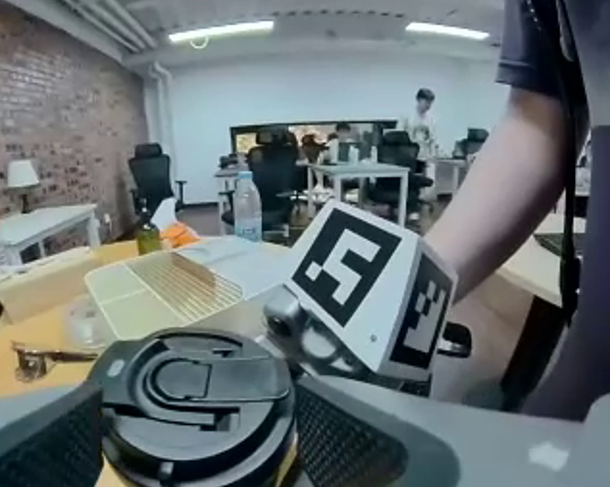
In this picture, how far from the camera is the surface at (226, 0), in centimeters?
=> 293.5 centimeters
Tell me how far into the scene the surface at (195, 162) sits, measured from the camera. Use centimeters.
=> 431.5 centimeters
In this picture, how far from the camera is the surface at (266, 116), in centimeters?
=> 434.1 centimeters
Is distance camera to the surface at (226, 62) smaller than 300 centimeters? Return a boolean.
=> false
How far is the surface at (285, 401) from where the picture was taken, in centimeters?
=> 11.4 centimeters
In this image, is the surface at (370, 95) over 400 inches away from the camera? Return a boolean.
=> false
